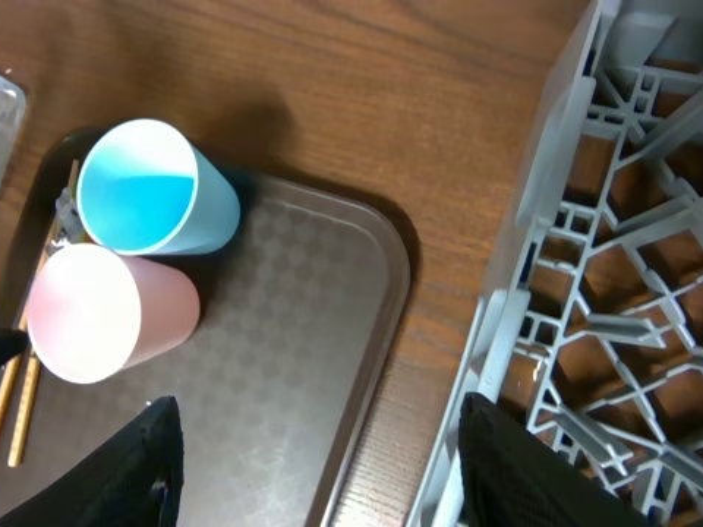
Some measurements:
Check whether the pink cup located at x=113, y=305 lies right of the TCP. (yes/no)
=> No
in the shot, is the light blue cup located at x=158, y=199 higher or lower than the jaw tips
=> Higher.
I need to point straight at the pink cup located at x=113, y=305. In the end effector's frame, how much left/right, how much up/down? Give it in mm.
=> 117 mm left / 59 mm down.
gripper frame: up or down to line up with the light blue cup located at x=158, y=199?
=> Down.
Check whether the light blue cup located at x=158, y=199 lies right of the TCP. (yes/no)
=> No
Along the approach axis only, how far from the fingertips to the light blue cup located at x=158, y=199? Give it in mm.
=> 234 mm forward.
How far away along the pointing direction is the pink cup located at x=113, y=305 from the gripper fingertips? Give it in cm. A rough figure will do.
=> 15 cm forward.
